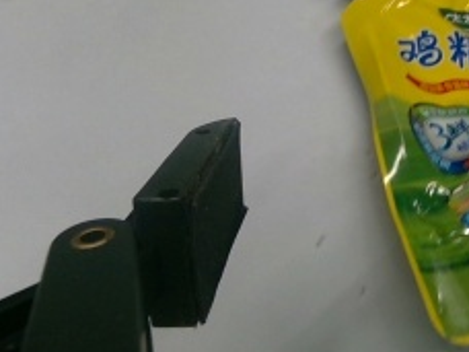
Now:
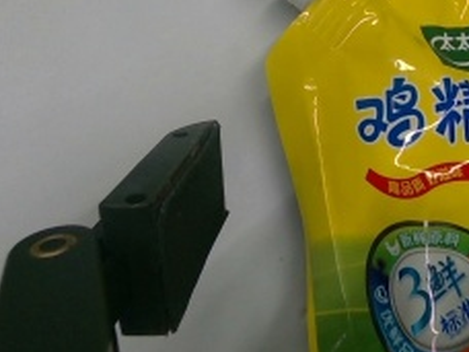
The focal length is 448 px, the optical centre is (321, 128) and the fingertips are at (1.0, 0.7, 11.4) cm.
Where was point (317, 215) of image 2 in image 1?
[377, 85]
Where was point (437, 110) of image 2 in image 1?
[450, 48]
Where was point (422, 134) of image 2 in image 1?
[441, 61]
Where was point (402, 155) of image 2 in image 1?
[428, 70]
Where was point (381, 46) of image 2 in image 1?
[412, 13]
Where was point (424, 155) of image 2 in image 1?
[443, 72]
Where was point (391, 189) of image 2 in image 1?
[422, 86]
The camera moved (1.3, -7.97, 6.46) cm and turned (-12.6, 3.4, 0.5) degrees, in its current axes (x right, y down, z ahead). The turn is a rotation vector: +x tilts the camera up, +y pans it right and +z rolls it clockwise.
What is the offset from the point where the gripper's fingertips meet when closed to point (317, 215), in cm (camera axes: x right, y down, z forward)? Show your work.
Match in image 1: (377, 85)
Lens distortion: small
Without the rotation = (377, 85) rotated by (12.6, -3.4, -0.5) degrees = (351, -18)
Disparity in y = -18 - 215 = -233 px
Pixels from centre = -18 - 128 = -146 px
Depth = (focal length * move down - pixels from centre * move ahead) / disparity = (448 * (-7.97) - (-146) * 6.46) / (-233) = (-3570.56 - (-943.16)) / (-233) = -2627.4 / (-233) = 11.3 cm
Right of the camera = (x - centre x) * depth / focal length = (317 - 321) * 11.3 / 448 = -0.1 cm
Down from the camera = (y - centre y) * depth / focal length = (215 - 128) * 11.3 / 448 = 2.2 cm
From the fingertips = (right, down, depth) - fingertips = (-0.1, 2.2, 11.3) - (1.0, 0.7, 11.4) = (-1.1, 1.5, -0.1) cm
Would closing now pinch that exact spot? maybe
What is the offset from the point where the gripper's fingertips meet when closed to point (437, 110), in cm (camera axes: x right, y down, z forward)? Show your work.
Match in image 1: (450, 48)
Lens distortion: small
Without the rotation = (450, 48) rotated by (12.6, -3.4, -0.5) degrees = (428, -59)
Disparity in y = -59 - 110 = -169 px
Pixels from centre = -59 - 128 = -187 px
Depth = (focal length * move down - pixels from centre * move ahead) / disparity = (448 * (-7.97) - (-187) * 6.46) / (-169) = (-3570.56 - (-1208.02)) / (-169) = -2362.54 / (-169) = 14.0 cm
Right of the camera = (x - centre x) * depth / focal length = (437 - 321) * 14.0 / 448 = 3.6 cm
Down from the camera = (y - centre y) * depth / focal length = (110 - 128) * 14.0 / 448 = -0.6 cm
From the fingertips = (right, down, depth) - fingertips = (3.6, -0.6, 14.0) - (1.0, 0.7, 11.4) = (2.6, -1.3, 2.6) cm
Would closing now pinch that exact spot? no
